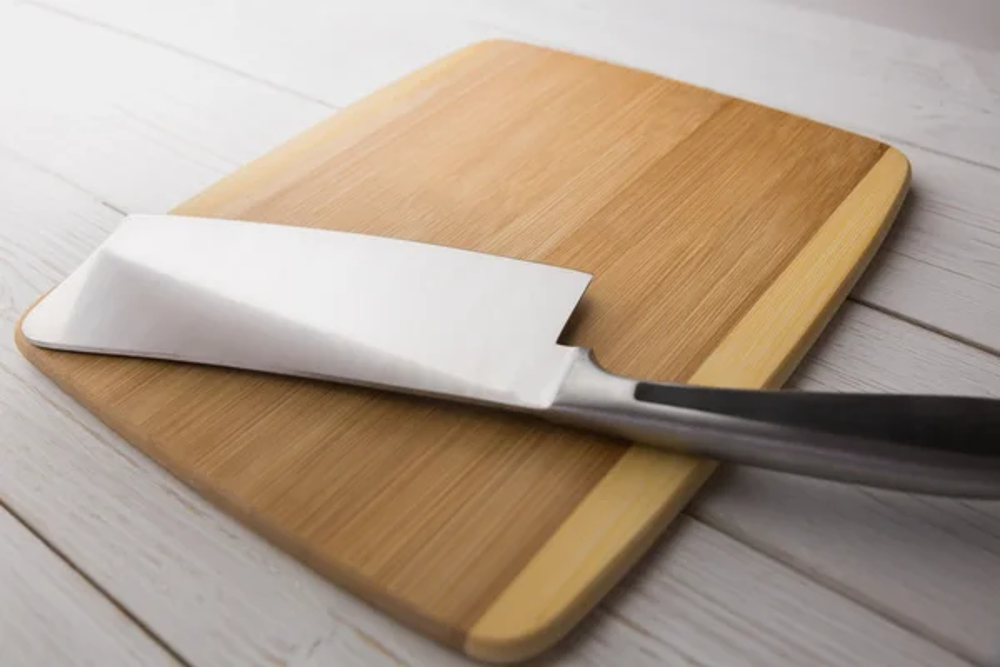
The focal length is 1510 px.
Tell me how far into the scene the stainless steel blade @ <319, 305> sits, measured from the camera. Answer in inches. Approximately 19.8 in.
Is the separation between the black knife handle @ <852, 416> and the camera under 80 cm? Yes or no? Yes.
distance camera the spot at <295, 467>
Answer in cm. Approximately 47.6 cm.
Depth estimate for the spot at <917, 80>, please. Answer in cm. Approximately 68.9 cm.
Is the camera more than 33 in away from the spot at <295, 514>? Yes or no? No.
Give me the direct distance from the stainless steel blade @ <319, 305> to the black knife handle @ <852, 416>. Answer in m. Approximately 0.180 m.
